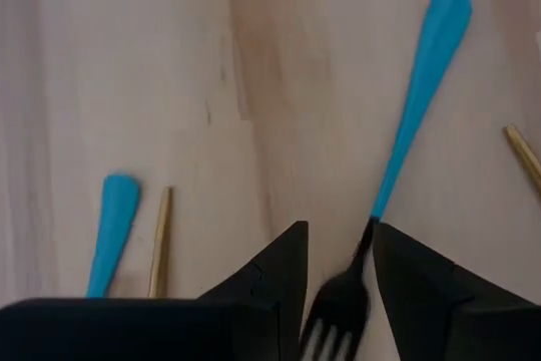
Give the horizontal offset in the image from the fingertips to the blue handle at pixel [415, 90].
Answer:
3.6cm right
How far should the end effector advance along its axis to be level with the blue handle at pixel [415, 90]?
Answer:
6.0cm
